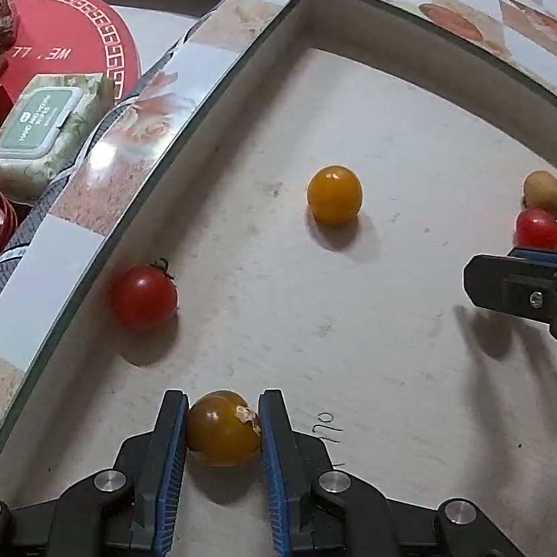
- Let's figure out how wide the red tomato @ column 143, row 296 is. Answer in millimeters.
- 23 mm
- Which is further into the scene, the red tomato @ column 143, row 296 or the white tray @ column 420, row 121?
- the white tray
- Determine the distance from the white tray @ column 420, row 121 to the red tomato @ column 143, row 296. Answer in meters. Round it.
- 0.16 m
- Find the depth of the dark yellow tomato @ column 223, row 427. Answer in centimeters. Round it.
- 11 cm
